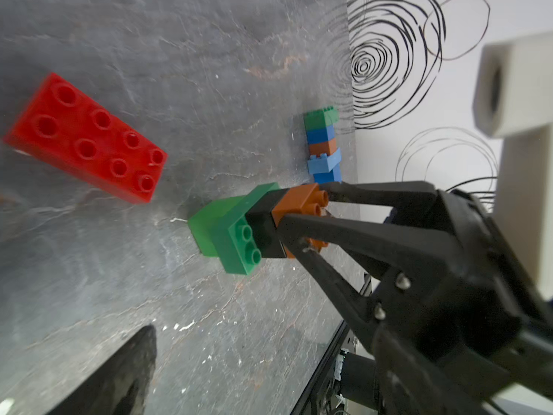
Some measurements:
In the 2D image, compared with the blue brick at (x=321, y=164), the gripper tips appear lower.
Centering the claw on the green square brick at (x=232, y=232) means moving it 0.02 metres to the left and 0.00 metres up.
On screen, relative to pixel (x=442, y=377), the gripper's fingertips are higher.
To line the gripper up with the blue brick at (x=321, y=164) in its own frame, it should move 0.09 metres to the right and 0.04 metres down.
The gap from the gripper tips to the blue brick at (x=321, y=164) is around 0.30 metres.
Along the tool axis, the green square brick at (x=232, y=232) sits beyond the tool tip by 0.06 metres.
